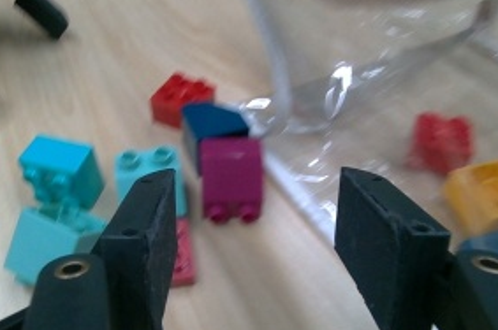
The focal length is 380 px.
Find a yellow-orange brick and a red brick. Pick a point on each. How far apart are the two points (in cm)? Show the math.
Yellow-orange brick: at (490, 193), depth ≈ 19.8 cm
Red brick: at (442, 144), depth ≈ 21.6 cm
Difference across the image ≈ 3.1 cm
Depth difference = 21.6 - 19.8 = 1.8 cm
Total distance = sqrt(difference across the image^2 + depth difference^2) = sqrt(3.1^2 + 1.8^2) = 3.6 cm
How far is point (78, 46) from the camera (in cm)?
30.8
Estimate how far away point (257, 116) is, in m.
0.26
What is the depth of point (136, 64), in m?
0.29
